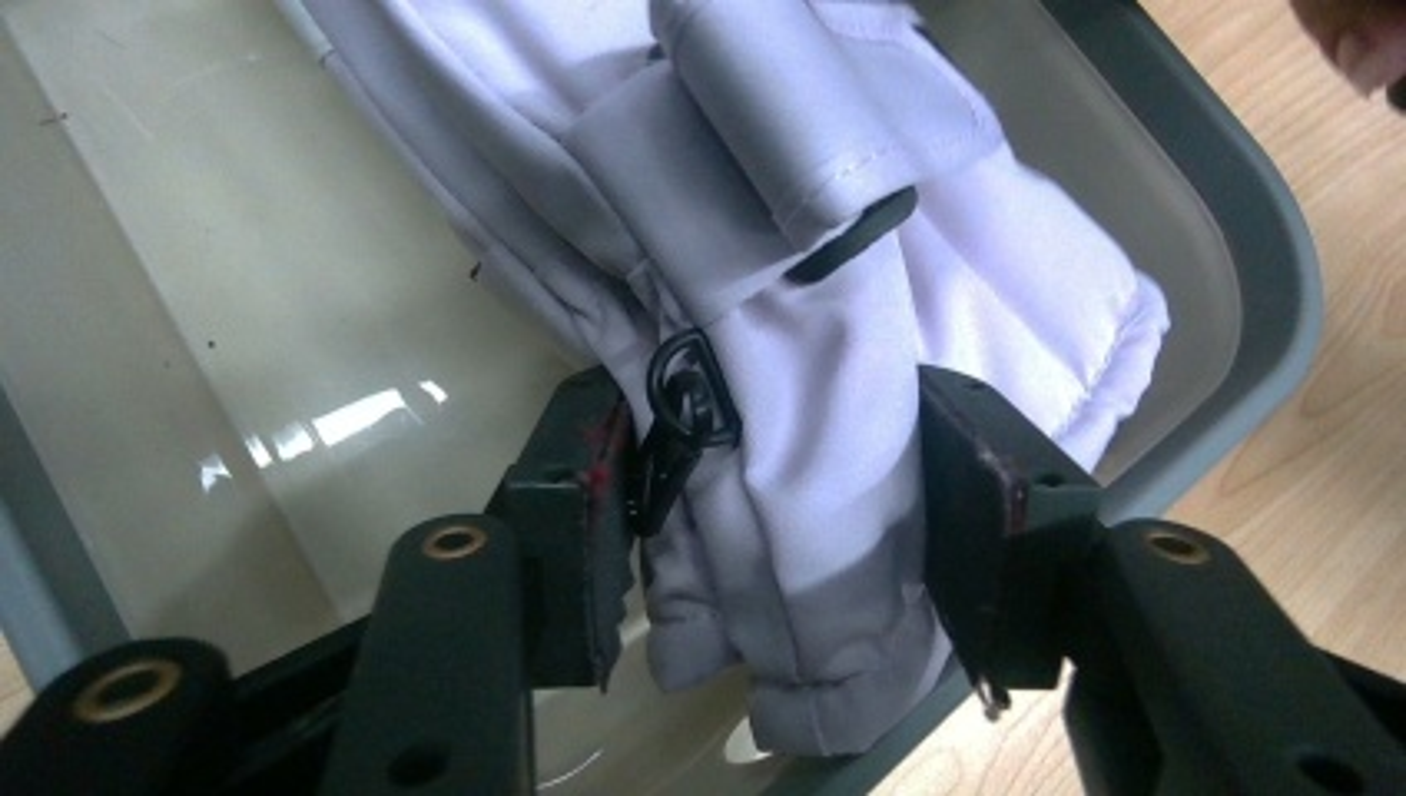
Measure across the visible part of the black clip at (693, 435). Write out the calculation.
Physical span ≈ 1.0 cm
Endpoints: (653, 430), (738, 442)
Apparent span = √((738 - 653)² + (442 - 430)²) = 86 px
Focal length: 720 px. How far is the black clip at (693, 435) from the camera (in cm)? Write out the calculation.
Depth = focal length · physical span / apparent span = 720 · 1.0 / 86 = 8.4 cm
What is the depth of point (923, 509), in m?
0.091
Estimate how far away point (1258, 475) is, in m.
0.223
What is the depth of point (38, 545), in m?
0.078
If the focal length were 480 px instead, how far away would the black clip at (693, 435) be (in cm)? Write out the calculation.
Depth = focal length · physical span / apparent span = 480 · 1.0 / 86 = 5.6 cm
